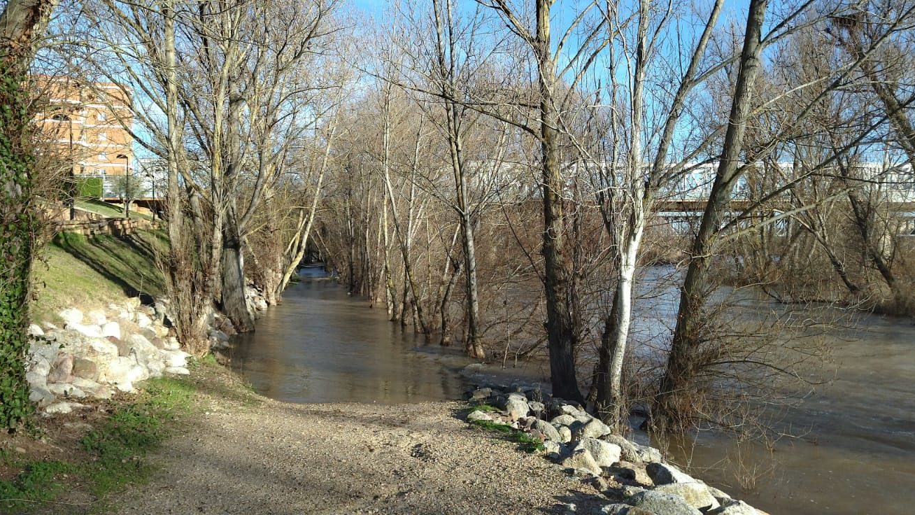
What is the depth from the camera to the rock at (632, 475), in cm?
678.9
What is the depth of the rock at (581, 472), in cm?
655.9
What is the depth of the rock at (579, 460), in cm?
682.8
